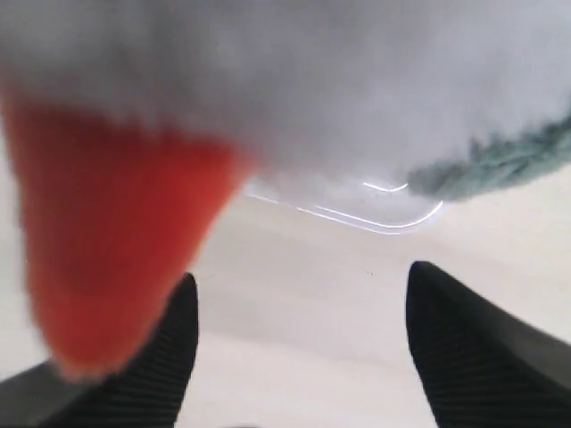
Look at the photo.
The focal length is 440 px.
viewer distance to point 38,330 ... 20.0 cm
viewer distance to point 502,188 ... 22.6 cm
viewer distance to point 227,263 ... 21.2 cm
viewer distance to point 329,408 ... 24.1 cm
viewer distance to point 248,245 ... 21.1 cm
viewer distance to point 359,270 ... 22.4 cm
